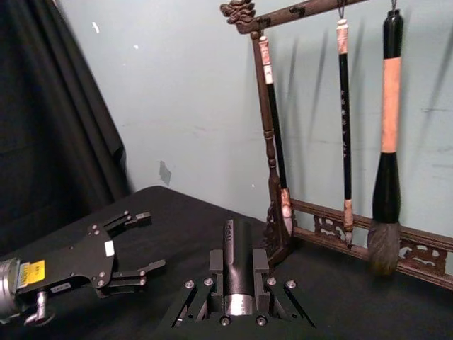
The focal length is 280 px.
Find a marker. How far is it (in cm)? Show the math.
Pixel: (239, 263)
Opposite edges: (223, 267), (253, 266)
Apparent size = √((253 - 223)² + (267 - 266)²) = 30 px
True size ≈ 1.6 cm
Depth = focal length · true size / apparent size = 280 · 1.6 / 30 = 14.9 cm
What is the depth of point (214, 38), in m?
0.452
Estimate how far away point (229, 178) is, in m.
0.575
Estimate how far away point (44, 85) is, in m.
0.813
